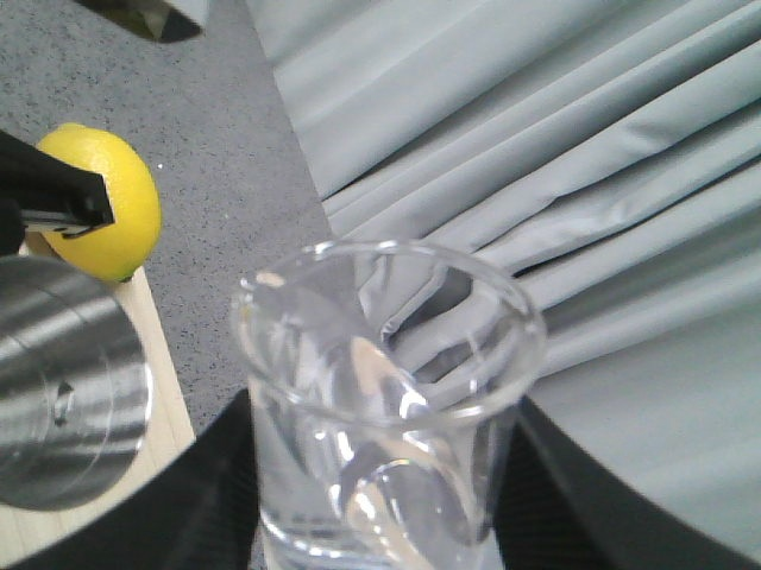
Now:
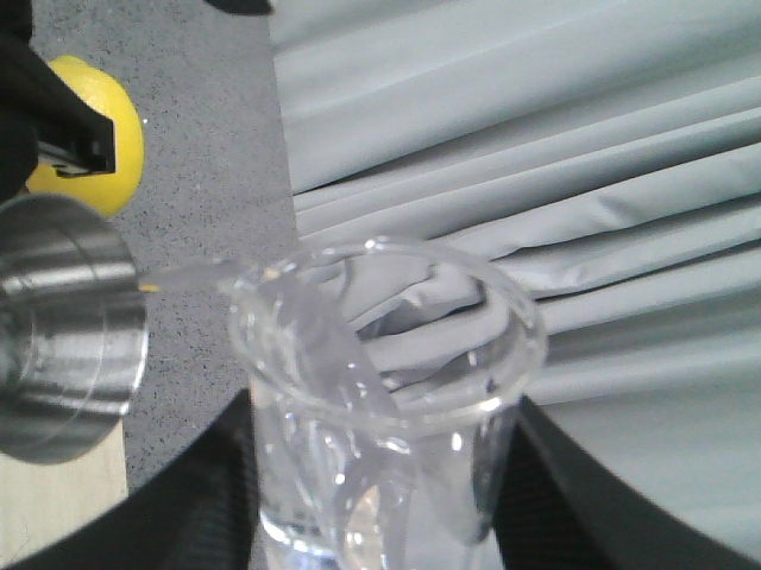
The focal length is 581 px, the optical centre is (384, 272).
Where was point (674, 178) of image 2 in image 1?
[702, 86]
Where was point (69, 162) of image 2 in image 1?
[68, 223]
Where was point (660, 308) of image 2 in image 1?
[718, 224]
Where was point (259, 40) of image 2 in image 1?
[255, 61]
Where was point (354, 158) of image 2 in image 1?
[372, 150]
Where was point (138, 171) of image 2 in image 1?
[157, 215]
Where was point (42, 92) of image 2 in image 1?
[19, 164]
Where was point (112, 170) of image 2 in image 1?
[111, 221]
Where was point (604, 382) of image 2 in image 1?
[676, 314]
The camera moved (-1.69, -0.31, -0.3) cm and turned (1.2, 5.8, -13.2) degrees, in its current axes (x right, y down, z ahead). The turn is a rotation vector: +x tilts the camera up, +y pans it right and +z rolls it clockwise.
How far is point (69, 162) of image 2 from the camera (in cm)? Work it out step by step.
In image 1: (68, 223)
Lens distortion: small
Corrected for the turn = (68, 223) rotated by (-1.2, -5.8, 13.2) degrees = (9, 150)
Shift in x = 9 - 69 = -60 px
Pixels from centre = 9 - 384 = -375 px
Depth = (focal length × move right - pixels from centre × move ahead) / shift = (581 × (-1.69) - (-375) × (-0.3)) / (-60) = (-981.89 - 112.5) / (-60) = -1094.39 / (-60) = 18.2 cm
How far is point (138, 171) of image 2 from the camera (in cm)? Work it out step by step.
In image 1: (157, 215)
Lens distortion: small
Corrected for the turn = (157, 215) rotated by (-1.2, -5.8, 13.2) degrees = (106, 166)
Shift in x = 106 - 138 = -32 px
Pixels from centre = 106 - 384 = -278 px
Depth = (focal length × move right - pixels from centre × move ahead) / shift = (581 × (-1.69) - (-278) × (-0.3)) / (-32) = (-981.89 - 83.4) / (-32) = -1065.29 / (-32) = 33.3 cm
